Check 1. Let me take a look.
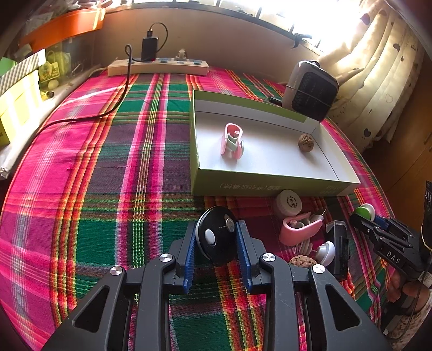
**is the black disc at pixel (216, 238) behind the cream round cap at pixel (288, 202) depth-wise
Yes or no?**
No.

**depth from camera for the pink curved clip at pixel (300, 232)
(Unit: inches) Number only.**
4.8

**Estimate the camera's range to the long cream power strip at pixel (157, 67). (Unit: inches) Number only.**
12.0

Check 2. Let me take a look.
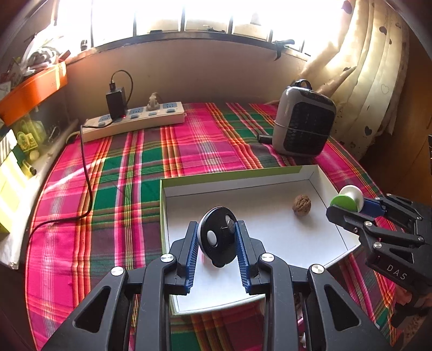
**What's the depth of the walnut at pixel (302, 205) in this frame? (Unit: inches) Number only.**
7.7

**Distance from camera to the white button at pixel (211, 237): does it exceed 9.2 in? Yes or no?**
No.

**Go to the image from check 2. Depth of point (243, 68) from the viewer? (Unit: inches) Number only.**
16.6

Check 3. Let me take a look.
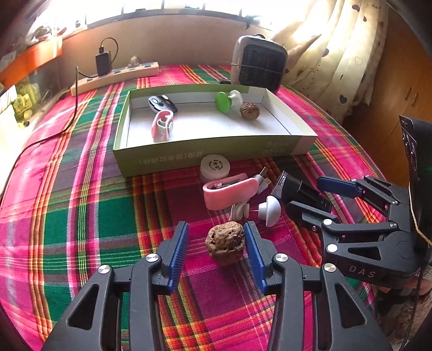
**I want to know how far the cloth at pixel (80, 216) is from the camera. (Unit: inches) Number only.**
4.5

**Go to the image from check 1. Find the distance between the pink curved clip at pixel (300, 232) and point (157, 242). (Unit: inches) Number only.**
4.5

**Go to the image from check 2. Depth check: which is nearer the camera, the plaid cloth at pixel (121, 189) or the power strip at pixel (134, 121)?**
plaid cloth

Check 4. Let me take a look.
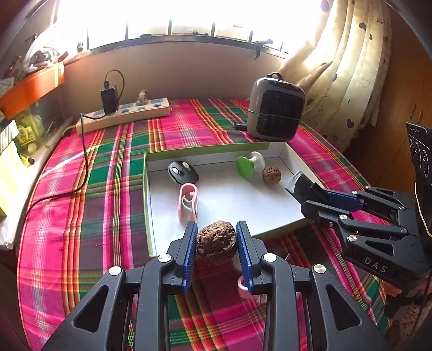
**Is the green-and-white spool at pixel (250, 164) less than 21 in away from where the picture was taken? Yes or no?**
Yes.

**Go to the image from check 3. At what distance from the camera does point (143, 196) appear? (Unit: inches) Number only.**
5.5

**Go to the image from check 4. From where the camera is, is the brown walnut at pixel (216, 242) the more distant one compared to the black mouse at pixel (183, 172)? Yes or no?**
No.

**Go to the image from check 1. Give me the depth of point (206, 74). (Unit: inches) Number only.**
13.7

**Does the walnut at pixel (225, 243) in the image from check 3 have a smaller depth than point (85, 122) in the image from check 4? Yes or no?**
Yes.

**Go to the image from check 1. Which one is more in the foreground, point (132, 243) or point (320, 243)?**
point (132, 243)

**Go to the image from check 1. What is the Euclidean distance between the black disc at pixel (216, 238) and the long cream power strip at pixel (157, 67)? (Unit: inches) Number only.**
15.4

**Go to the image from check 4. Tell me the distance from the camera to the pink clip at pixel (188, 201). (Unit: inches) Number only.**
7.6

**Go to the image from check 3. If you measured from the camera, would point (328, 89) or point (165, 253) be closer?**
point (165, 253)

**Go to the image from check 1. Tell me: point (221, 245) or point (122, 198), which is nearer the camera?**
point (221, 245)

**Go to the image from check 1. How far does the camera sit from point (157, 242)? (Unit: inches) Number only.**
4.5

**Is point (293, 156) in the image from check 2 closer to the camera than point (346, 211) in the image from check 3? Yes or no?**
No.

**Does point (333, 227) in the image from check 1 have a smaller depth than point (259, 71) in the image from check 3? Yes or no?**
Yes.

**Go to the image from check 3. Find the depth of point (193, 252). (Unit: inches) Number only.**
4.6

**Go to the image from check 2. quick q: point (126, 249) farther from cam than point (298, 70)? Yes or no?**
No.

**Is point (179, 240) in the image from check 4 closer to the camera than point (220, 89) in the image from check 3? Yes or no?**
Yes.

